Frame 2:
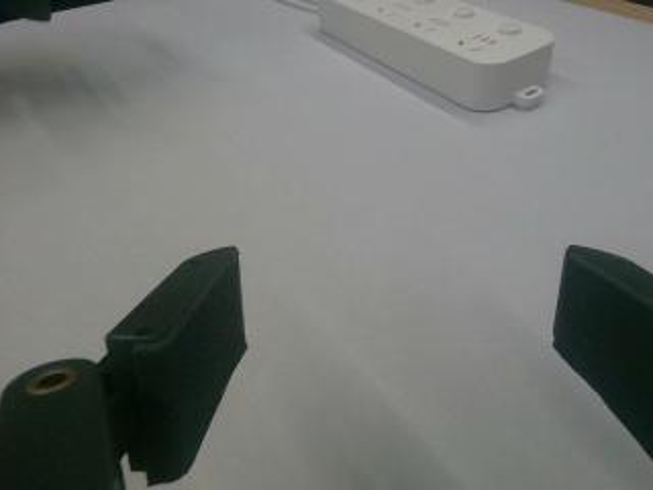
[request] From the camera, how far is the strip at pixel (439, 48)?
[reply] Along the camera's viewing axis, the strip at pixel (439, 48) is 0.267 m out.
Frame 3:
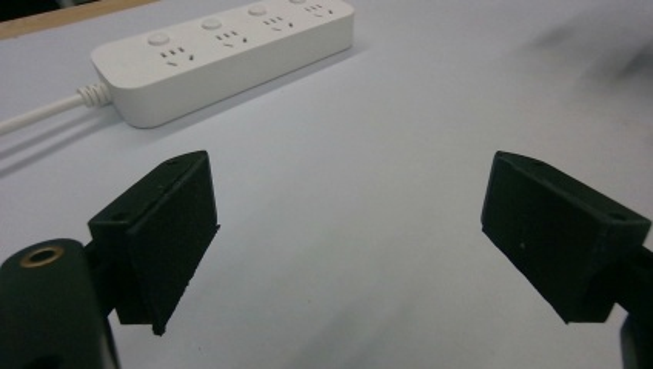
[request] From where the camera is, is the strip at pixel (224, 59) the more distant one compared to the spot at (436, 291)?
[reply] yes
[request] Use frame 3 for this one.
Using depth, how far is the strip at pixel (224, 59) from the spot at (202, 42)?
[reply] The direct distance between the strip at pixel (224, 59) and the spot at (202, 42) works out to 0.028 m.
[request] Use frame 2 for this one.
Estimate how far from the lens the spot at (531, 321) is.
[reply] Seen from the camera, the spot at (531, 321) lies at a depth of 0.163 m.
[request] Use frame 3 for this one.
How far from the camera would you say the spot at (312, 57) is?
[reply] The distance from the camera to the spot at (312, 57) is 0.279 m.
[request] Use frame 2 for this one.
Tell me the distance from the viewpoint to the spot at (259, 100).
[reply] Along the camera's viewing axis, the spot at (259, 100) is 0.300 m out.
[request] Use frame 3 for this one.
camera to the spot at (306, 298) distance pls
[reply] The depth of the spot at (306, 298) is 0.150 m.
